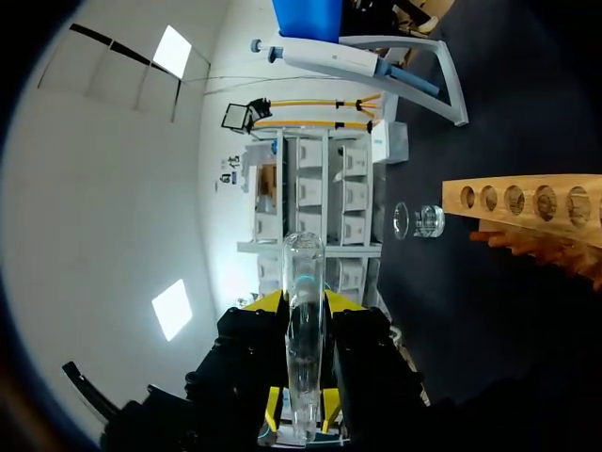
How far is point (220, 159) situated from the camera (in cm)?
233.1

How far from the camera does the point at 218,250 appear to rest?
2.556m

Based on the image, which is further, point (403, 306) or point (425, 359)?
point (403, 306)

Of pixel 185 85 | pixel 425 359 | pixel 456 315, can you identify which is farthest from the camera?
pixel 185 85

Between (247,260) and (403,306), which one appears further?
(247,260)

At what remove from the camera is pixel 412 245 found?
42.0 centimetres

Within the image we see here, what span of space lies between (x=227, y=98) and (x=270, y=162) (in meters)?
1.156

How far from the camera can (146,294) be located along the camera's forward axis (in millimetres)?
1437

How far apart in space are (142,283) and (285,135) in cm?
215.6

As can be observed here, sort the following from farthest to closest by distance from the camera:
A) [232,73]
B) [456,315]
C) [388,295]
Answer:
[232,73] → [388,295] → [456,315]

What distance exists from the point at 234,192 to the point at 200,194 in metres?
0.537

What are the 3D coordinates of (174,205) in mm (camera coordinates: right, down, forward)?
(-1535, -166, 1974)

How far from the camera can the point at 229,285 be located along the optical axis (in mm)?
2644

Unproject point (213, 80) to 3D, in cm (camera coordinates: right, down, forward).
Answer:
(-133.6, -202.5, 213.5)

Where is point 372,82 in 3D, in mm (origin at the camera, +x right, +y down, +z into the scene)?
(90, -183, 207)

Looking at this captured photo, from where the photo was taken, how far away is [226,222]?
2.469 metres

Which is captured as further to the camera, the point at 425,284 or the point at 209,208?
the point at 209,208

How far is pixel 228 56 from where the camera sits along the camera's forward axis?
2054 millimetres

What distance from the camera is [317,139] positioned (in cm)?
187.7

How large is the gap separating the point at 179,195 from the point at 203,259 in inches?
40.81

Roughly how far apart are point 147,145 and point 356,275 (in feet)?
8.132

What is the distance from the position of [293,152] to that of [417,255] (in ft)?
6.608

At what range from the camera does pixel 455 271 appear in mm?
243
